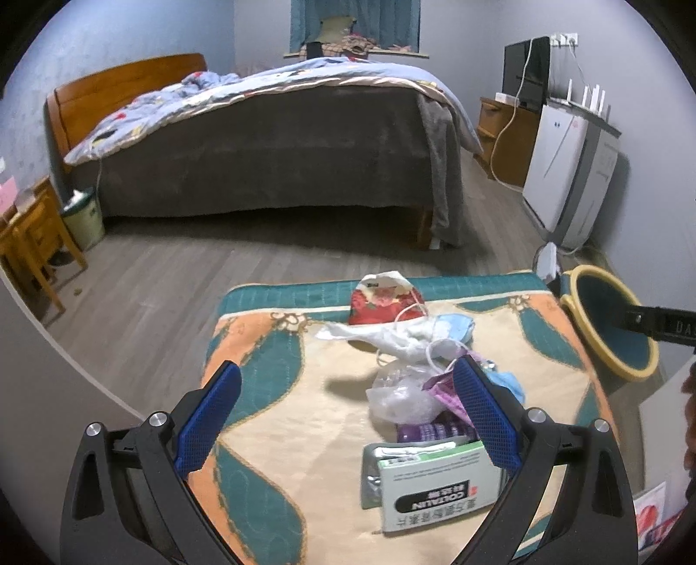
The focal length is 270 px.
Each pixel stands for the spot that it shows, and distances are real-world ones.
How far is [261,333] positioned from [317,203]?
553mm

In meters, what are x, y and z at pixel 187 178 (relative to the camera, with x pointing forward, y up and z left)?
(0.781, 0.391, 0.578)

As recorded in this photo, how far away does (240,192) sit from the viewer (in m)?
0.79

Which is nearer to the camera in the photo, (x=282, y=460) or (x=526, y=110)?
(x=282, y=460)

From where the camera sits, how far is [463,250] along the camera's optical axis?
0.83m

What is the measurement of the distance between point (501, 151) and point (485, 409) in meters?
1.64

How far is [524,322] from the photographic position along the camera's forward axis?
316 millimetres

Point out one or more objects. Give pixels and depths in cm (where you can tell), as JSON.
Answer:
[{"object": "red pouch", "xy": [380, 301], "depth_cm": 31.5}, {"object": "rug", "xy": [304, 434], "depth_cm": 23.1}, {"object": "white medicine box", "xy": [440, 484], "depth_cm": 16.2}, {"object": "clear plastic bag", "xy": [398, 396]}]

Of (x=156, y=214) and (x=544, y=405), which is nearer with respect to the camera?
(x=544, y=405)

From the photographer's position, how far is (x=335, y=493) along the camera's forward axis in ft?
0.62

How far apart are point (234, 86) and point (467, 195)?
109.8 cm

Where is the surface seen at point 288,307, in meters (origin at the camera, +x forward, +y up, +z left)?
(0.336, -0.025, 0.076)

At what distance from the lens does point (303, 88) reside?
57.5 centimetres

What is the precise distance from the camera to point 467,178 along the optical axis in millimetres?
1316

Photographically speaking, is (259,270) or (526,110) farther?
(526,110)

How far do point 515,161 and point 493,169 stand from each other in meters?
0.15

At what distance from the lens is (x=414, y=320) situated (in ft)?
0.95

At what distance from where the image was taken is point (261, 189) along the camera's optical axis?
0.77 metres
